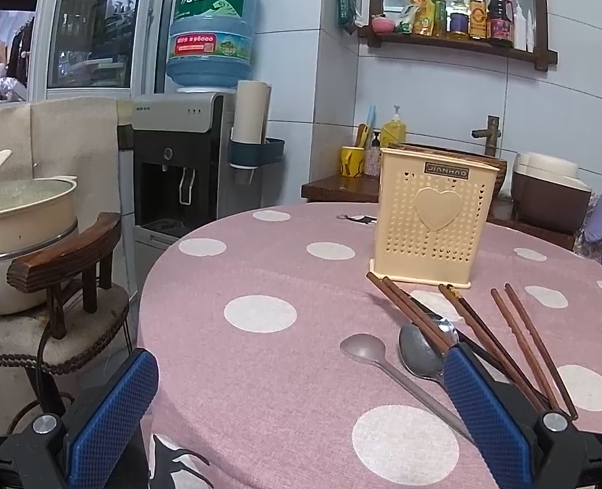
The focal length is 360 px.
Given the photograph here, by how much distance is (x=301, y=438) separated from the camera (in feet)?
0.632

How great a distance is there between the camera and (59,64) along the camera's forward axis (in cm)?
73.7

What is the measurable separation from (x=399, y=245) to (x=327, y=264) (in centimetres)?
9.8

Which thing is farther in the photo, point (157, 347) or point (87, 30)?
point (87, 30)

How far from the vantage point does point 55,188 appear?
21.77 inches

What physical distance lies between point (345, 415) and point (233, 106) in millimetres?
840

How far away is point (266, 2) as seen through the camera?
952mm

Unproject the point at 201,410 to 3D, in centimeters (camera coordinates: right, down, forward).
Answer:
(-6.5, 10.8, 20.7)

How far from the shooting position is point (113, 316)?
509mm

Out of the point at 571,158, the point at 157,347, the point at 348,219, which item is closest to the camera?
the point at 157,347

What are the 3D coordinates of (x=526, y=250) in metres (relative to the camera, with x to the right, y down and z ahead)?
(0.434, 0.010, 0.585)

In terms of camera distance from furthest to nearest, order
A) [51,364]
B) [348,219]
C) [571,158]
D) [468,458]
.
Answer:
[571,158] → [348,219] → [51,364] → [468,458]

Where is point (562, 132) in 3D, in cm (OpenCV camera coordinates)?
(97.1, -41.9, 101.1)

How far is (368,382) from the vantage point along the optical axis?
248mm

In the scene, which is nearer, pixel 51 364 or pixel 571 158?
pixel 51 364

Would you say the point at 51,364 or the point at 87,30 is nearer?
the point at 51,364

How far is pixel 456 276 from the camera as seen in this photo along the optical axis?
41.1 centimetres

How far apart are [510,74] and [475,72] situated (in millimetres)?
138

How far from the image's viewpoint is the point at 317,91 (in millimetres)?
994

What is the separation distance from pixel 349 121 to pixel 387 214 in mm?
1007

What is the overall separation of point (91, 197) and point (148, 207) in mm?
191

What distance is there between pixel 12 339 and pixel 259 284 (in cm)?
38.7

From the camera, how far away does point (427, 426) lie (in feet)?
0.665
